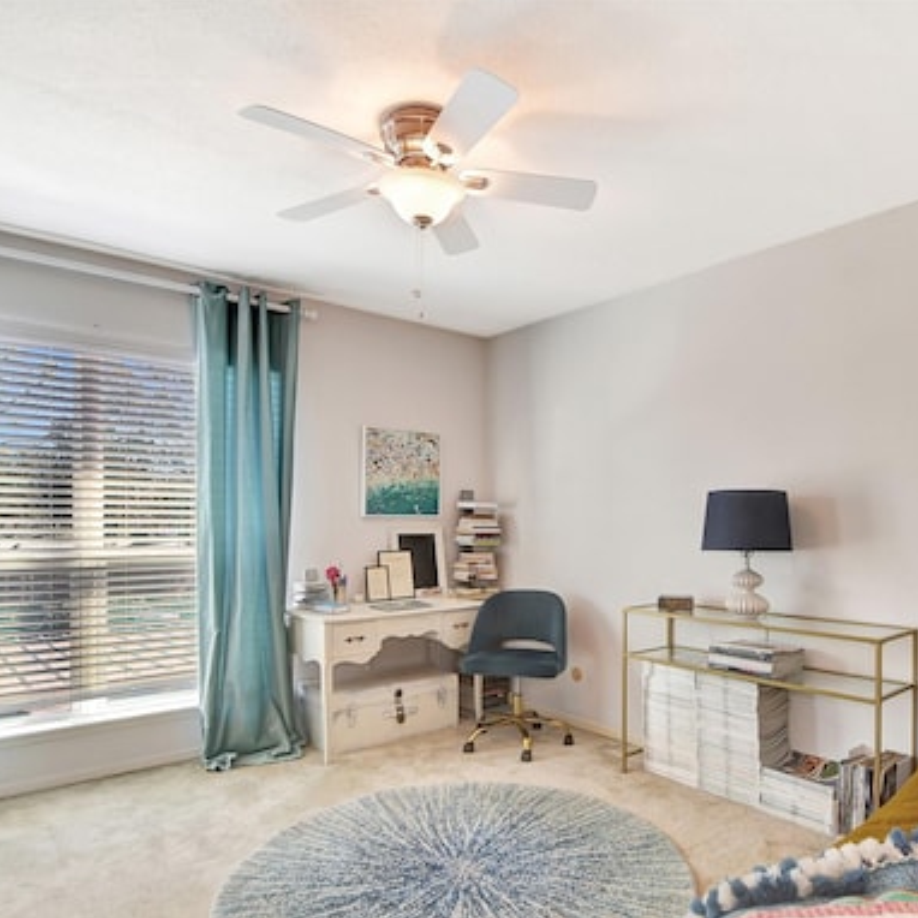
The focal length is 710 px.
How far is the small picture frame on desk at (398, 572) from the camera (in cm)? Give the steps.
Opposite edges: (396, 550), (396, 599)
Physical size ≈ 30.5 cm
Apparent size = 599 − 550 = 49 px
Depth = focal length × physical size / apparent size = 710 × 30.5 / 49 = 441.9 cm
